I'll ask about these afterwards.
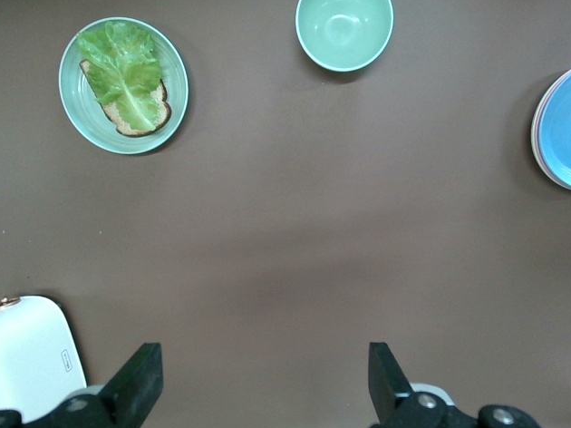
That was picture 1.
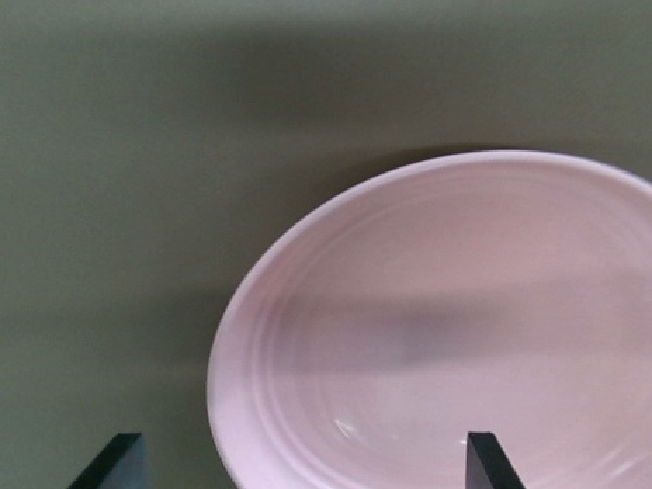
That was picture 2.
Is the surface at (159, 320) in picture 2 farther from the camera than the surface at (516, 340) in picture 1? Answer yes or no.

no

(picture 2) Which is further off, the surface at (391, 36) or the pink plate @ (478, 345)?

the pink plate @ (478, 345)

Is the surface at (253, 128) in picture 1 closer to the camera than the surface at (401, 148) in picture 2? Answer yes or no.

no

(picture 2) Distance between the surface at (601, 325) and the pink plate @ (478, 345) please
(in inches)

~1.9 in

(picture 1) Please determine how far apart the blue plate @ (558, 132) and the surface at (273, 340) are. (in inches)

~22.5 in

